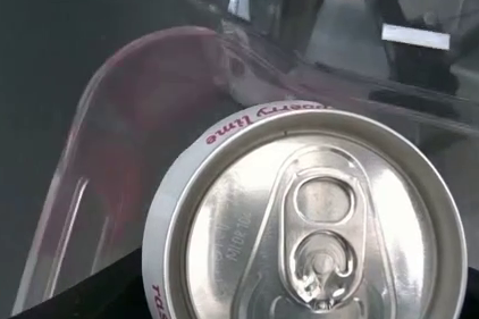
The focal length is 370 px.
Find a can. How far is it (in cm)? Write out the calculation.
Position in the image: (304, 259)
Endpoints: (143, 247), (464, 247)
Apparent size = 464 - 143 = 321 px
Actual size: about 6.8 cm
Distance = focal length * actual size / apparent size = 370 * 6.8 / 321 = 7.8 cm
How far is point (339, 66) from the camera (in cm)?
19.9
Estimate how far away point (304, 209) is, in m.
0.079
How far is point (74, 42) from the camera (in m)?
0.197
